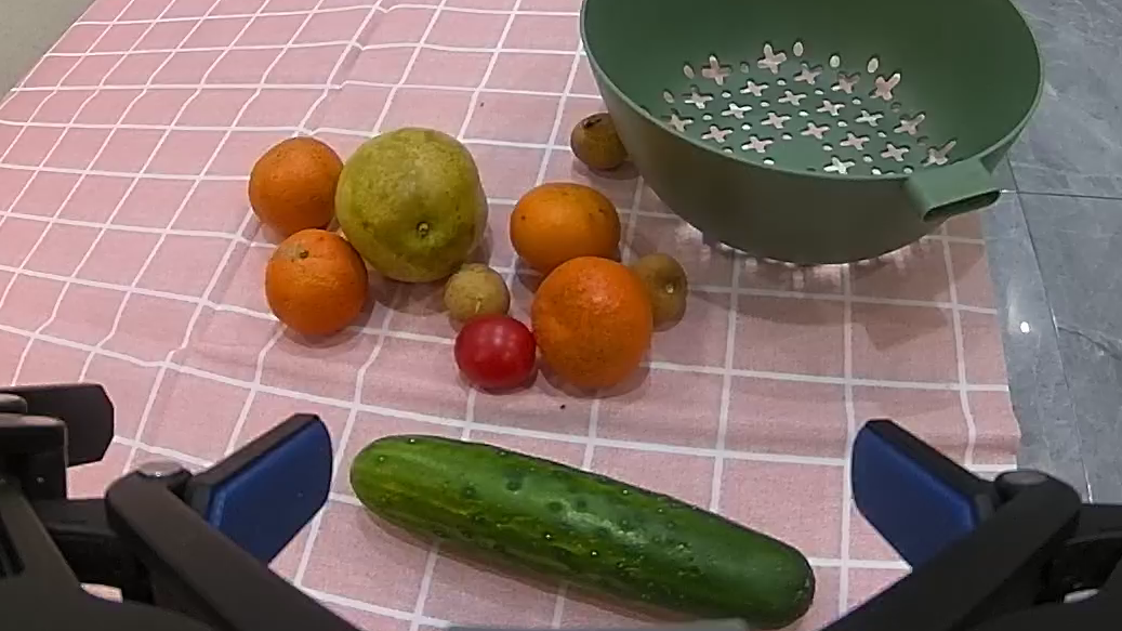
Toward the cucumber: must the green colander shift left or right in the frame?
left

Is the red tomato seen at (495, 345) wider than 2 cm across? Answer yes or no.
yes

Toward the red tomato seen at (495, 345): must the green colander shift left or right in the frame?
left

compared to the green colander, is the cucumber farther from or closer to the camera?
closer

relative to the green colander, is the cucumber down or up in the photo
down

If you start at the red tomato seen at (495, 345) and move toward the cucumber in the picture, do you go down or up?
down

